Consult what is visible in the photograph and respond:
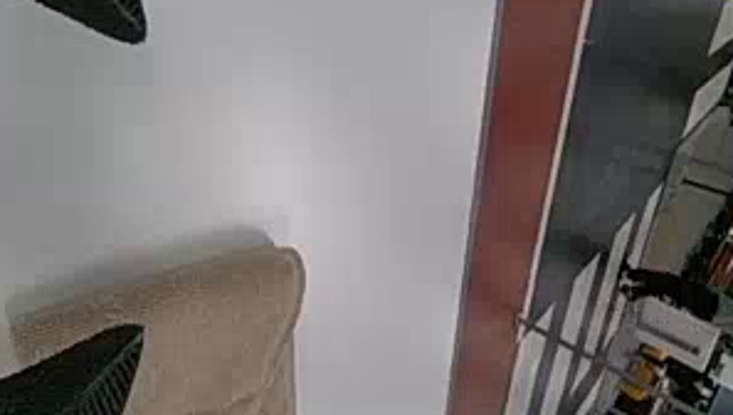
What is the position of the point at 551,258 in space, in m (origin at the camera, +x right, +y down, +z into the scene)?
(1.249, 0.338, 3.639)

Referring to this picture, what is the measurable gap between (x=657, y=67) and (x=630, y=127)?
50.6 centimetres

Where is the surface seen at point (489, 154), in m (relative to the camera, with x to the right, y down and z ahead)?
(0.571, -0.249, 2.478)

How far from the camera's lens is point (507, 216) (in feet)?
9.421

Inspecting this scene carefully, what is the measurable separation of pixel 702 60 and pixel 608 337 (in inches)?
125.31

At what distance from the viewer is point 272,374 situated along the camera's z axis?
40.9 centimetres

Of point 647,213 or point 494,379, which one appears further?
point 647,213

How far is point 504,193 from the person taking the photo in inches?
108.44

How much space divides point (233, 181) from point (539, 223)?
10.327 ft

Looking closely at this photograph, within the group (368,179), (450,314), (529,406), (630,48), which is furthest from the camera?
(529,406)

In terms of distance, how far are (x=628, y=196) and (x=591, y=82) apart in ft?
6.453

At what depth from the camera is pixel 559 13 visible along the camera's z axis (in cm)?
251.5

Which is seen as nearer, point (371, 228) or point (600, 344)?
point (371, 228)

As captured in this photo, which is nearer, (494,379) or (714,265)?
(494,379)

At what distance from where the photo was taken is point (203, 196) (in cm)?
31.8

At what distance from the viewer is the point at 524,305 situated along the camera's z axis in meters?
3.592

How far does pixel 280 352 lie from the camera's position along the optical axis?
407 mm

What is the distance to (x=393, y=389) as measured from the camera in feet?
2.018

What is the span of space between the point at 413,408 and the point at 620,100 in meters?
3.526

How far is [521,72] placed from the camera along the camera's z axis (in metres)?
2.439

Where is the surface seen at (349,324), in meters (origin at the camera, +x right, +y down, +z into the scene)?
(-0.016, 0.106, 0.493)

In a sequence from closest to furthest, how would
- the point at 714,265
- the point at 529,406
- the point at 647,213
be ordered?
the point at 529,406
the point at 647,213
the point at 714,265

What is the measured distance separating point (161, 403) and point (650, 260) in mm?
7061
